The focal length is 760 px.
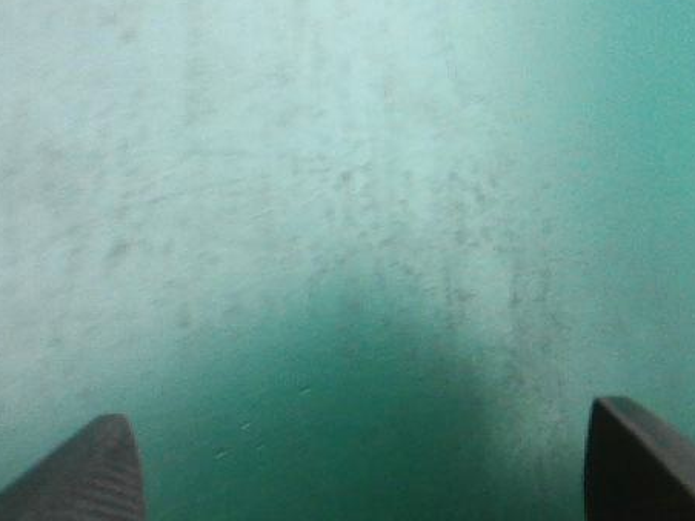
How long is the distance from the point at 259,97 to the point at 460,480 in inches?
7.66

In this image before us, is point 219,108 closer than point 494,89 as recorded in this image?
Yes

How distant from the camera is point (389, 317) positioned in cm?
34.4

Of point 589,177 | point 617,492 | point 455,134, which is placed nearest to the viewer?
point 617,492

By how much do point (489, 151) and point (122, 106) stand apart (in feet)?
0.695

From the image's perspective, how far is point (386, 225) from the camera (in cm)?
35.5

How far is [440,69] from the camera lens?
0.402 m

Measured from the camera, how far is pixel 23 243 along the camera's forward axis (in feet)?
0.809

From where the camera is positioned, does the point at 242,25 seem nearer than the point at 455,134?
Yes

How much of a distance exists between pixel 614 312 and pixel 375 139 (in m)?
0.202

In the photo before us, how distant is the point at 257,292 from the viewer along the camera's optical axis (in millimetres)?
302

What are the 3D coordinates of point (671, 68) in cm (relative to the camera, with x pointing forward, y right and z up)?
(57.7, 24.4, 14.5)

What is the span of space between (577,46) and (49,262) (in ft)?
1.228

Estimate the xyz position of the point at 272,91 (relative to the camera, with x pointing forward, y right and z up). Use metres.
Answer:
(0.325, -0.032, 0.072)

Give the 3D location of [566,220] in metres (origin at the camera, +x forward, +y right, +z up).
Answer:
(0.452, 0.130, 0.024)

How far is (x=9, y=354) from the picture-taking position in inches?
9.36

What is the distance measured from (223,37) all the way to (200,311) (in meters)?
0.115

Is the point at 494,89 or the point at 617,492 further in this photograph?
the point at 494,89

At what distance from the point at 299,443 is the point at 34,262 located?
0.120 meters

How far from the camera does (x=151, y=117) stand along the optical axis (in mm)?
285

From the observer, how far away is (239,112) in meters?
0.311

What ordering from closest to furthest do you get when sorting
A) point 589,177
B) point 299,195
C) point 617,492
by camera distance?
point 617,492 → point 299,195 → point 589,177

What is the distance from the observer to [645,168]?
1.712 ft
